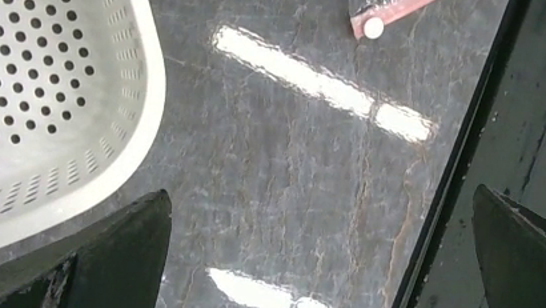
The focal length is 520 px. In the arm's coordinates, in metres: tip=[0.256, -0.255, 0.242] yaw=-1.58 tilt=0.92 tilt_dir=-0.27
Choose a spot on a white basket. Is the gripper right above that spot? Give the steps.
White basket: at (29, 66)
Where the gripper would land: (220, 161)
Gap right in the picture ≈ -0.118 m
Gap up in the picture ≈ 0.062 m
Picture right, in the arm's axes = (cos(yaw), sin(yaw)) = (cos(-1.58), sin(-1.58)) = (-0.009, -1.000)
Picture up, in the arm's axes = (-sin(yaw), cos(yaw)) = (1.000, -0.009)
Move = gap right × picture right + gap up × picture up = -0.118 × (-0.009, -1.000) + 0.062 × (1.000, -0.009) = (0.063, 0.117) m
Goal = tip + move = (0.256, -0.255) + (0.063, 0.117) = (0.319, -0.138) m
Length of the move = √(0.063² + 0.117²) = 0.133 m
Lined up (within 0.02 m)? 0.133 ≥ 0.02, so no
